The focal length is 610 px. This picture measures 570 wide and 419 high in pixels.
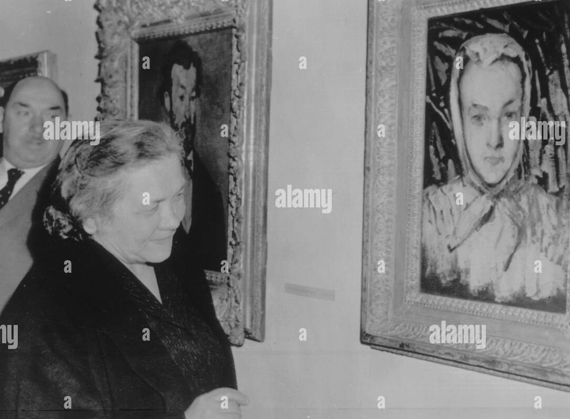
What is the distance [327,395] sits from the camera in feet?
4.47

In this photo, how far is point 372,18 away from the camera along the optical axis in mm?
1292

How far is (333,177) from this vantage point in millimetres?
1346

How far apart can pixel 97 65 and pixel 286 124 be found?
1.78ft

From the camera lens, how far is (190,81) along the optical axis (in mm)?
1471

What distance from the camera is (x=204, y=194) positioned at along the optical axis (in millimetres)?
1458

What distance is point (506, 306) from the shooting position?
1185 millimetres

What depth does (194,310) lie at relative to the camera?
4.79 feet

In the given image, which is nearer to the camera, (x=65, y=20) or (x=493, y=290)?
(x=493, y=290)

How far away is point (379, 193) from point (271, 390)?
52 cm

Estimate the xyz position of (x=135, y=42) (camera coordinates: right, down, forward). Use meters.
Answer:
(-0.37, -0.41, 1.54)

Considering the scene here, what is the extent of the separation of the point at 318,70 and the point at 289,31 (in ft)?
0.38

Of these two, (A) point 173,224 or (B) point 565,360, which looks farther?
(A) point 173,224

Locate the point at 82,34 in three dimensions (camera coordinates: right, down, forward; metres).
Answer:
(-0.51, -0.44, 1.57)

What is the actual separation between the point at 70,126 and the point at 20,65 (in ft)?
0.69

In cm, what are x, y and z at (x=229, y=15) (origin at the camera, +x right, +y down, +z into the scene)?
(-13, -44, 142)

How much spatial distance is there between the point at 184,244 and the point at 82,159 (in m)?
0.32

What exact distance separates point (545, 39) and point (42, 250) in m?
1.21

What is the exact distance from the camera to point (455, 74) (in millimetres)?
1226

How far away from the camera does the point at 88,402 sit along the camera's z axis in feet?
4.64

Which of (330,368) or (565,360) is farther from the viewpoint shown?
(330,368)
